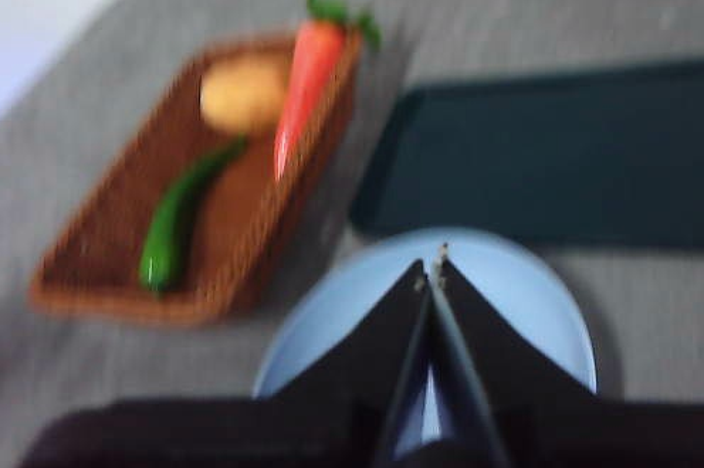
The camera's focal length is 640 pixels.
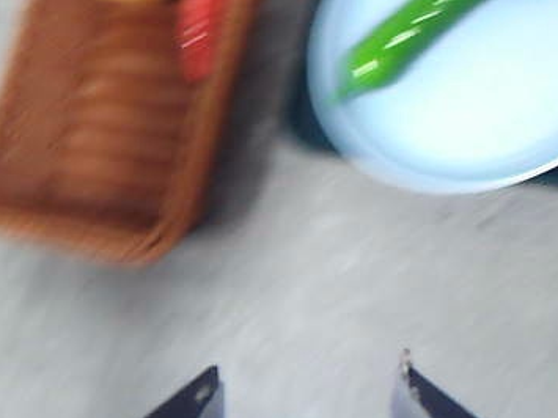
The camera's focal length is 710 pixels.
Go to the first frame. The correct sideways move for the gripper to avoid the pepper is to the right.
